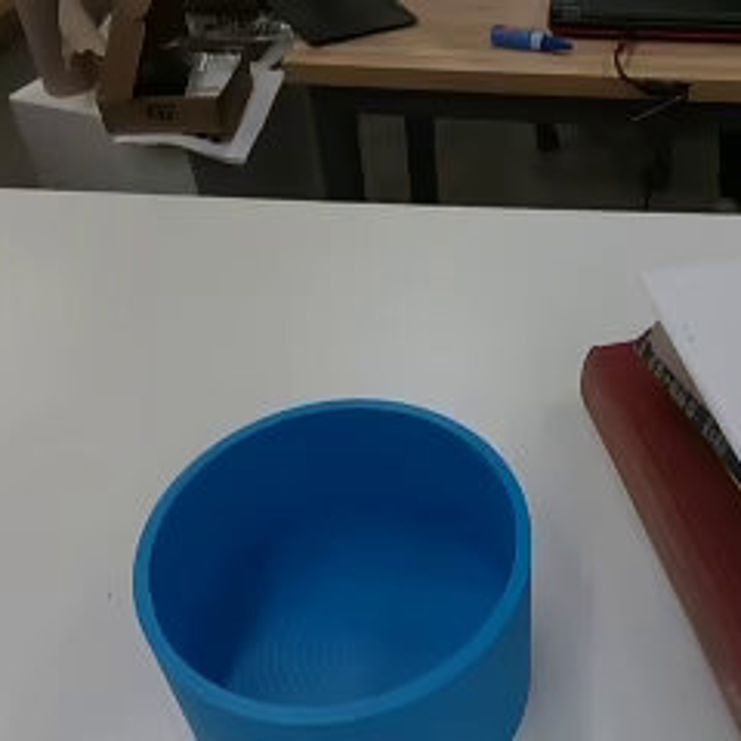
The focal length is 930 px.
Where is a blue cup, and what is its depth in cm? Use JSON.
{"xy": [334, 581], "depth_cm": 49.3}
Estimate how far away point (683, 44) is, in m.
1.220
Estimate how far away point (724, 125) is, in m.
1.194
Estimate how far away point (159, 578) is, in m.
0.394
